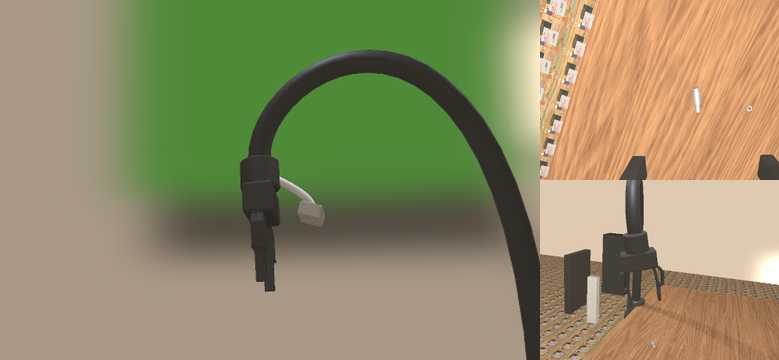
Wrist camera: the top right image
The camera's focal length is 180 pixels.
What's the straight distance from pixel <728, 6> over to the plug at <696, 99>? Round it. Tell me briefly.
Looks like 15 centimetres.

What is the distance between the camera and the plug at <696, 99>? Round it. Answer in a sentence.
The depth is 28 centimetres.

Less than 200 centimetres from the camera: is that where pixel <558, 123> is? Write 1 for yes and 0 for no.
1

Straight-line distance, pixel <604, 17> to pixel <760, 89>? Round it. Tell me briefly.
approx 27 centimetres

